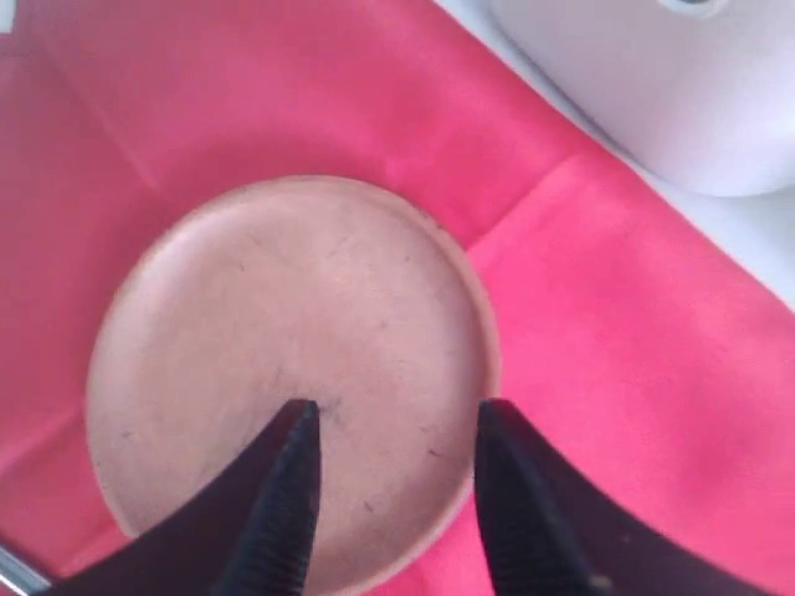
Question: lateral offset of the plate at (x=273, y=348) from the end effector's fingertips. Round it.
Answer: 5 cm left

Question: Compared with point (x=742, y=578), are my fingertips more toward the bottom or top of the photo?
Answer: top

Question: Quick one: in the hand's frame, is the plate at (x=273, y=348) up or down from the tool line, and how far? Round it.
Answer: 3 cm down

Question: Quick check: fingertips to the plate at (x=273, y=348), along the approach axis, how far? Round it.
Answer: 10 cm

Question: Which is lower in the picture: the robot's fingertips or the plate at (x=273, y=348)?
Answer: the robot's fingertips

